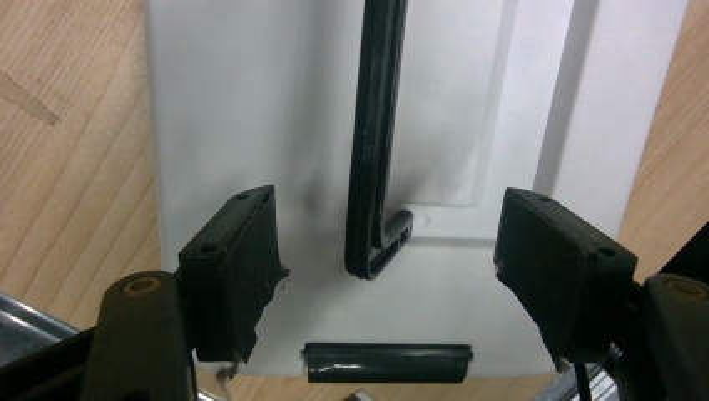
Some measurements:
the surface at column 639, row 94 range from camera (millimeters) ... 132
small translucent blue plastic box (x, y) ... Can't see any small translucent blue plastic box
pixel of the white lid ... column 251, row 124
